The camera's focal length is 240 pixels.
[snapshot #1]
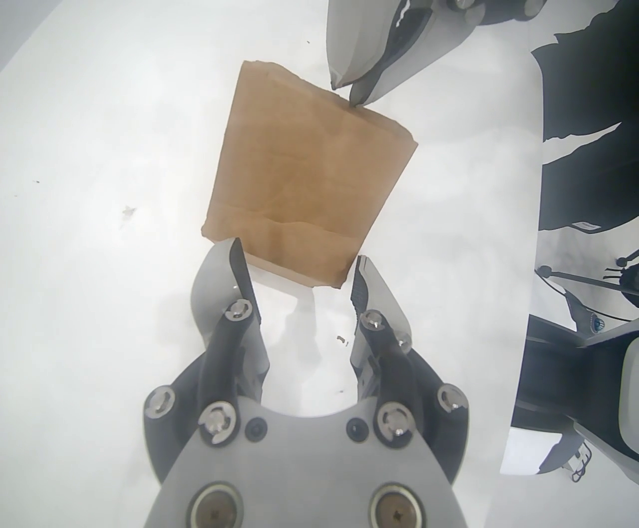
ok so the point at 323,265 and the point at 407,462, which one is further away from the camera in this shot The point at 323,265
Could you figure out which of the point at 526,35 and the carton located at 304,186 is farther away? The point at 526,35
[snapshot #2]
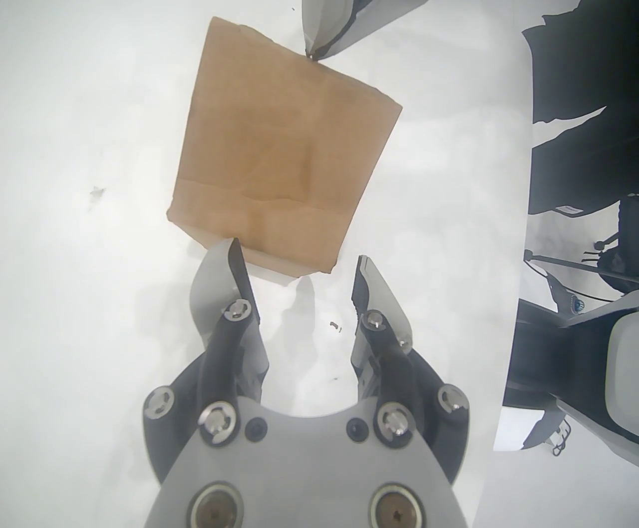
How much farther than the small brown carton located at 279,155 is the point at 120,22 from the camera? 74 millimeters
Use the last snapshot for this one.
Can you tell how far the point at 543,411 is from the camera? 683 millimeters
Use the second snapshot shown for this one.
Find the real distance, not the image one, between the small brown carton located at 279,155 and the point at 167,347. 155 millimeters
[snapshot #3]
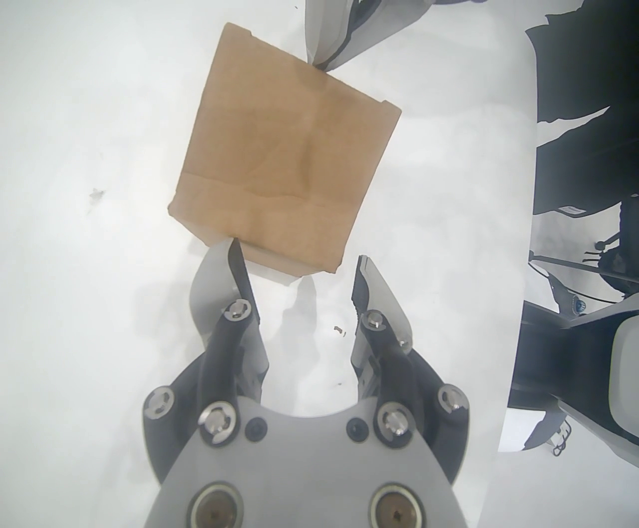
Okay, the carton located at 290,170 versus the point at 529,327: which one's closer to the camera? The carton located at 290,170
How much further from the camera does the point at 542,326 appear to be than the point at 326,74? 528 millimeters
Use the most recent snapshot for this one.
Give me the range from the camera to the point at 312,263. 122 millimeters
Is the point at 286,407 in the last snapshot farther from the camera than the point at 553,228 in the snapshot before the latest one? No
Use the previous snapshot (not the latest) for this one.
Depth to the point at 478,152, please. 271 millimeters
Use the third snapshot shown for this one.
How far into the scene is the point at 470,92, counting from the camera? 273 millimeters
